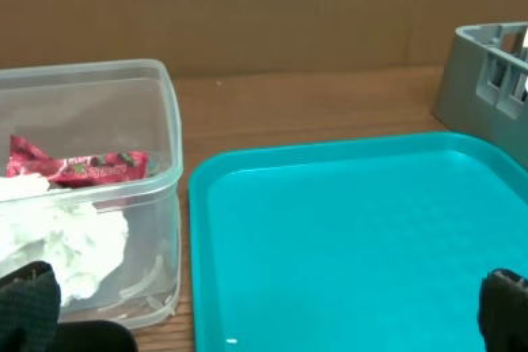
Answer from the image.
Operator: how far forward along the approach axis is the red sauce packet relative to the finger tips
[A] 0.326 m [B] 0.221 m [C] 0.151 m
Robot: B
Operator: Checking alignment with the red sauce packet: does the arm go left or right?
[A] right [B] left
Robot: B
